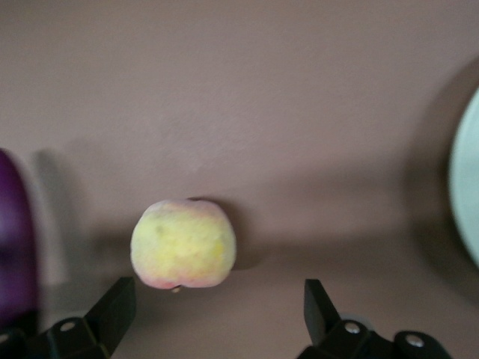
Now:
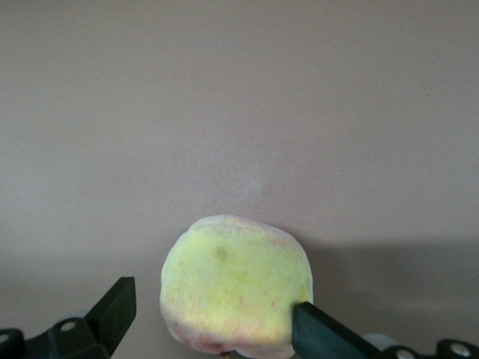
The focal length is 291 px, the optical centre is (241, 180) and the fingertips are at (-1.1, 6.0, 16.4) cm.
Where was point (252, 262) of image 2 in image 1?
[179, 233]
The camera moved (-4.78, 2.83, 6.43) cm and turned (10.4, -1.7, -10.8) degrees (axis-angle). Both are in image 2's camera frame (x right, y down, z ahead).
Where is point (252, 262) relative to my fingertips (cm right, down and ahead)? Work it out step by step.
Match in image 1: (179, 233)
Lens distortion: small
Corrected for the turn = (179, 233) rotated by (-10.4, 1.7, 10.8) degrees = (171, 277)
Disparity in x = 171 - 252 = -81 px
Pixels from centre = 171 - 241 = -70 px
Depth = (focal length * move right - pixels from centre * move ahead) / disparity = (291 * (-4.78) - (-70) * 6.43) / (-81) = (-1390.98 - (-450.1)) / (-81) = -940.88 / (-81) = 11.6 cm
Right of the camera = (x - centre x) * depth / focal length = (252 - 241) * 11.6 / 291 = 0.4 cm
Down from the camera = (y - centre y) * depth / focal length = (262 - 180) * 11.6 / 291 = 3.3 cm
Offset = (right, down, depth) - fingertips = (0.4, 3.3, 11.6) - (-1.1, 6.0, 16.4) = (1.5, -2.7, -4.8) cm
Between the fingers? no
